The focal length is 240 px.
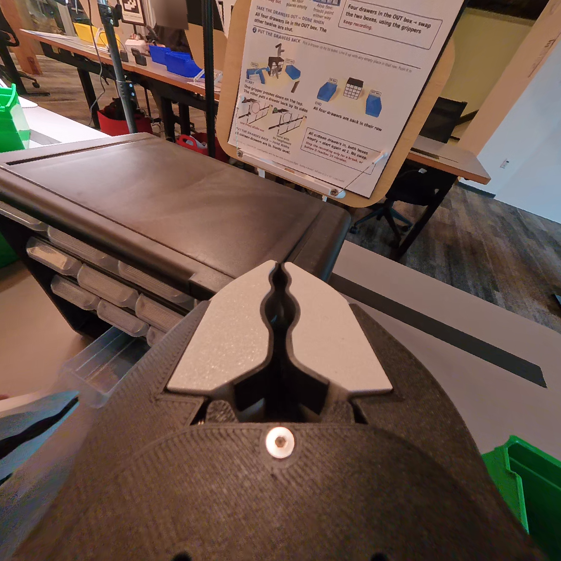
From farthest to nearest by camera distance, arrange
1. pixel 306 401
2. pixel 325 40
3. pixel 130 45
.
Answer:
pixel 130 45 > pixel 325 40 > pixel 306 401

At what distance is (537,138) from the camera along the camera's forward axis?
3076 millimetres

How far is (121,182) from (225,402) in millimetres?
199

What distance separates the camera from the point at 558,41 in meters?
2.64

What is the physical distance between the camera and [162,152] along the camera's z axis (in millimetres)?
238

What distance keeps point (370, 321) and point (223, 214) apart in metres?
0.14

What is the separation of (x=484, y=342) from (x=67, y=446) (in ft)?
2.08

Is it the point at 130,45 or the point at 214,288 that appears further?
the point at 130,45

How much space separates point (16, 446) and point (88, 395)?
8.1 cm

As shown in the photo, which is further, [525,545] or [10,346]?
[10,346]

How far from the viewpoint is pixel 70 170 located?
18.4 centimetres

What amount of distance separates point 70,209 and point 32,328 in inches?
10.12

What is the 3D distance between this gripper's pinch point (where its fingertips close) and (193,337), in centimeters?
7.6

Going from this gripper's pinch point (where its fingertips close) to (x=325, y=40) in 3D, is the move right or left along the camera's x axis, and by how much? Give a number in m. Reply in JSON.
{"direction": "right", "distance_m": 0.065}

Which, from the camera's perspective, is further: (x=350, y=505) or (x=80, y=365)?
(x=80, y=365)

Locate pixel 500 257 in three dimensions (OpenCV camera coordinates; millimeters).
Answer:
(2117, -218, 2266)

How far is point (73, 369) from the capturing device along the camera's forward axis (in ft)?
0.88

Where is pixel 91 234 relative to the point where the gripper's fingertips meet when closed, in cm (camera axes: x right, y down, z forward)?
(-11.8, -2.1, 0.3)

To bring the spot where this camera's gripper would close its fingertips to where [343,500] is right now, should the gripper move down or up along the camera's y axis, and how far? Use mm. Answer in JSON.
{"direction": "down", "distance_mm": 48}

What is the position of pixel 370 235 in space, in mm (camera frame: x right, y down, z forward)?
(798, -401, 2091)

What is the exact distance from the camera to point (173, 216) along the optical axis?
16.9cm

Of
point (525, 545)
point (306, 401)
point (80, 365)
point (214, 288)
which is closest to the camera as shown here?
point (525, 545)

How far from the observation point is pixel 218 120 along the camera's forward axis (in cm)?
44.3

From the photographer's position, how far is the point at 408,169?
1.44 metres

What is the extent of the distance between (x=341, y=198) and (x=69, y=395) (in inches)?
16.99

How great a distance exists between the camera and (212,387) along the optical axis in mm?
64

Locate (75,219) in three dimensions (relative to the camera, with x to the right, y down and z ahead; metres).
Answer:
(-0.130, -0.039, 0.150)
